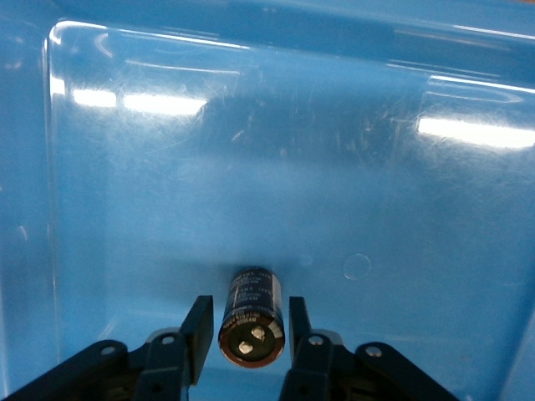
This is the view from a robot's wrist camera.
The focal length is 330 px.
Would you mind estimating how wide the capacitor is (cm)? Close to 2.7 cm.
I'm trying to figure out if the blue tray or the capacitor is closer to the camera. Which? The nearer one is the capacitor.
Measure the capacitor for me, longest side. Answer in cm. That's around 5.3 cm.
